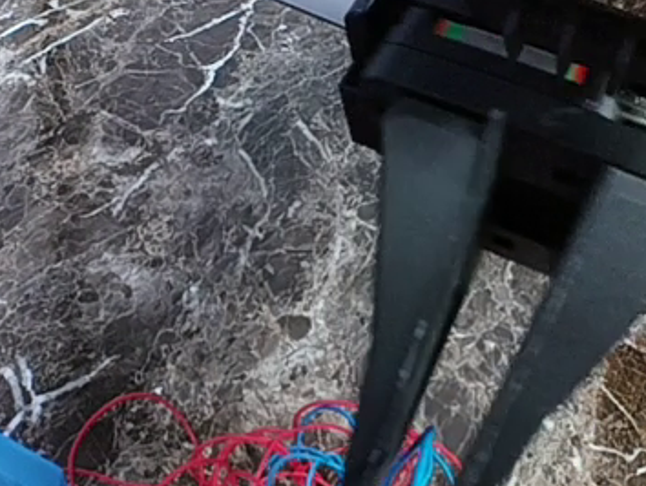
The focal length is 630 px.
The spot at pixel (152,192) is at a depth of 35 centimetres.
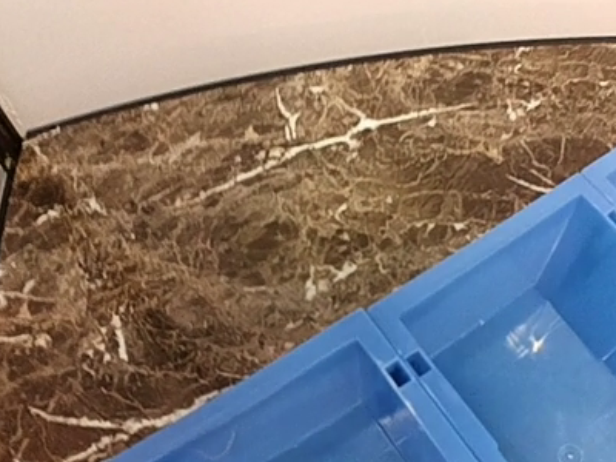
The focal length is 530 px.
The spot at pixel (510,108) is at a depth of 46 centimetres.
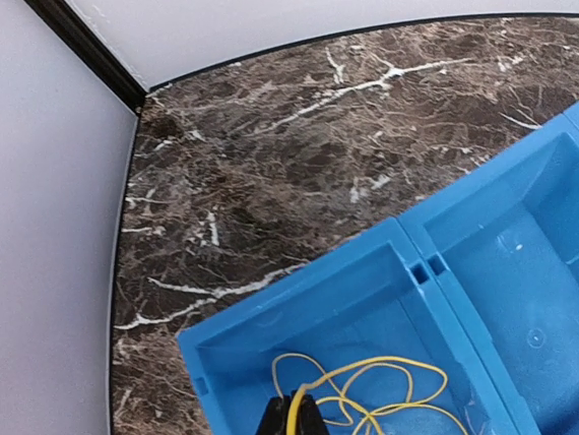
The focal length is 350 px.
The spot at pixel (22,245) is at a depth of 29 centimetres.
